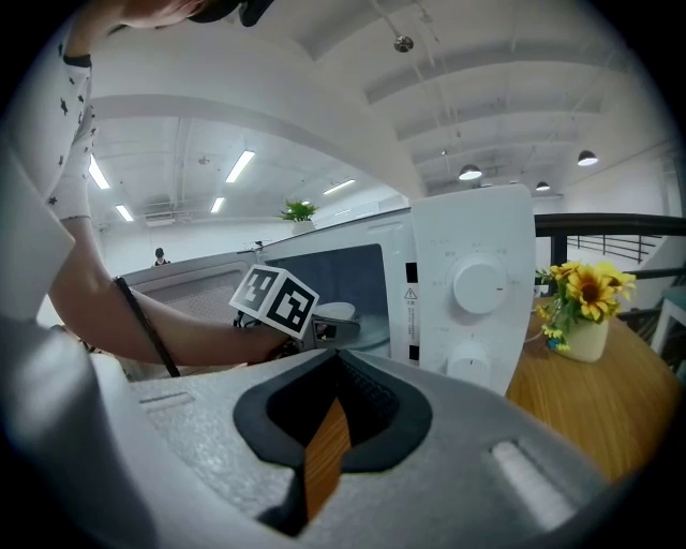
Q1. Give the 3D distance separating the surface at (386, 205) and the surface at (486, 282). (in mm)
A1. 5269

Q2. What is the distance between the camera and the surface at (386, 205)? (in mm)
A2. 4744

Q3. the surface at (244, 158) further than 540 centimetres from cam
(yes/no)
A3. No

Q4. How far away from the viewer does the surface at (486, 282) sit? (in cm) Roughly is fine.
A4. 9

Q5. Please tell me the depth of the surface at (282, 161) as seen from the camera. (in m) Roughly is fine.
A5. 3.42

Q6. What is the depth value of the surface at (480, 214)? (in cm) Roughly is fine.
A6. 9

